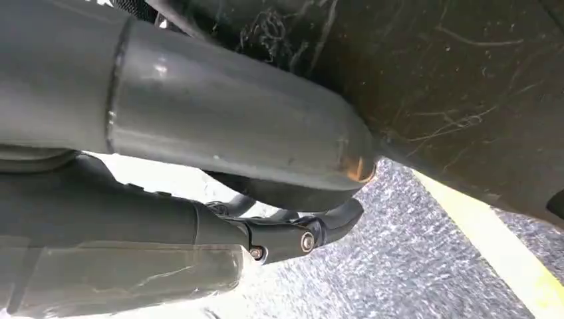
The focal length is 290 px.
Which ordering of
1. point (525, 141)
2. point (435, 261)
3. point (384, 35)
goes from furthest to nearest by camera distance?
point (435, 261) → point (525, 141) → point (384, 35)

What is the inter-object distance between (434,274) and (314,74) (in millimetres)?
545

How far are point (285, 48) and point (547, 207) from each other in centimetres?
13.6

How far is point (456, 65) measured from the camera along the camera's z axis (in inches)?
2.93

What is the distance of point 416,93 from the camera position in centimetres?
7.8

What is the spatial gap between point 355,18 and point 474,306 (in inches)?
22.34

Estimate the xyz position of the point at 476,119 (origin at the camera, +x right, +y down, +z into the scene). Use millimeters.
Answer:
(59, -13, 86)

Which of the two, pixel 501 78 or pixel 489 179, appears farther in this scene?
pixel 489 179

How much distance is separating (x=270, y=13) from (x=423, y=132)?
0.057 meters

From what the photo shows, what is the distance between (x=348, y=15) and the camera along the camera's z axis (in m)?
0.065

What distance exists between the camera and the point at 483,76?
0.077 metres

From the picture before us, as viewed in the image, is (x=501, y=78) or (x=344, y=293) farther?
(x=344, y=293)

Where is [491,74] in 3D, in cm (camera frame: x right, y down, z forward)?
(5.7, -2.4, 7.7)

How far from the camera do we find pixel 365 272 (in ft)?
1.918

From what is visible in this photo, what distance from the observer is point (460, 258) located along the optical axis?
0.475 m

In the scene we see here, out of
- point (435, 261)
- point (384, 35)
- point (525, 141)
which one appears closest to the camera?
point (384, 35)

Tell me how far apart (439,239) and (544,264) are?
15.2 centimetres

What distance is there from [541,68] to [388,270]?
546 mm

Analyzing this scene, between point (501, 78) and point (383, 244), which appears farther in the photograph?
point (383, 244)

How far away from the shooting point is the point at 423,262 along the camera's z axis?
0.510 meters

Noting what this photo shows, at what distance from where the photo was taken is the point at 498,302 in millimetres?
451

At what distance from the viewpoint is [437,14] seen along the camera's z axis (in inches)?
2.61

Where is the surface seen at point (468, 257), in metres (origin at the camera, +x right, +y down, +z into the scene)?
(0.306, 0.158, 0.468)
